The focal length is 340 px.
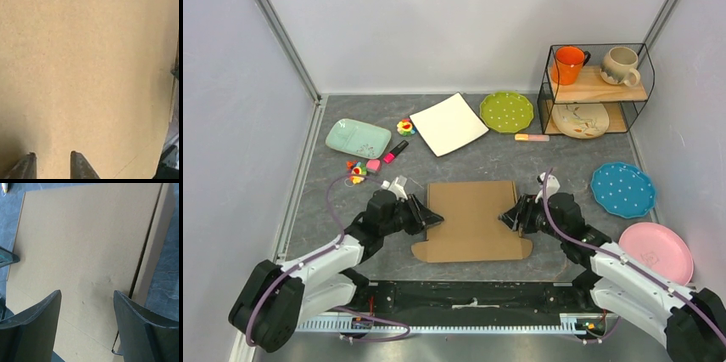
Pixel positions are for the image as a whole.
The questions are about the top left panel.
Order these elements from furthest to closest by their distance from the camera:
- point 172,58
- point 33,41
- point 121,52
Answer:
point 172,58, point 121,52, point 33,41

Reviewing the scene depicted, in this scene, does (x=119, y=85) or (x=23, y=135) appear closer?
(x=23, y=135)

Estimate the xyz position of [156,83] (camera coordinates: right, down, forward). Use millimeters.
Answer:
(56, -4, 294)

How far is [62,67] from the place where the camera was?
15.9cm

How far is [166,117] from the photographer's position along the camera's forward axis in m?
0.341

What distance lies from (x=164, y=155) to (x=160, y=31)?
343mm

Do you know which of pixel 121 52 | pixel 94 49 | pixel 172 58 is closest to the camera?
pixel 94 49

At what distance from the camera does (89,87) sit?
0.185 meters

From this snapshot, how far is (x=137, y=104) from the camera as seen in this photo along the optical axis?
26.1 centimetres

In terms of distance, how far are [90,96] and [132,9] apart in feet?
0.219

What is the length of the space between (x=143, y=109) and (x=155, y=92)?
2.8cm

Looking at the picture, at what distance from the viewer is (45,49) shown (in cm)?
14.5

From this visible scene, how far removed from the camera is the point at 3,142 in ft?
0.421

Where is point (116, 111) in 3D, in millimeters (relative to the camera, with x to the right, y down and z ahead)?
(17, 15, 225)

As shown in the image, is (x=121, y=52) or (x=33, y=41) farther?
(x=121, y=52)

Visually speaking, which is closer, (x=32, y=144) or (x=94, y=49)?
(x=32, y=144)

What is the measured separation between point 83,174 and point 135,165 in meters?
0.179

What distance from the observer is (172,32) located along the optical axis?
310 millimetres

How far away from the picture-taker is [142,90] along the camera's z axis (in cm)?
26.5

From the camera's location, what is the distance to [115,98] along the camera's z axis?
0.722ft

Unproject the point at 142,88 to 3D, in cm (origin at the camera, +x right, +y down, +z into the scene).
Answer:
(3.9, -0.1, 26.2)

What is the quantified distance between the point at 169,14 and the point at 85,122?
0.472 feet

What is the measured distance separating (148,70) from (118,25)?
71mm
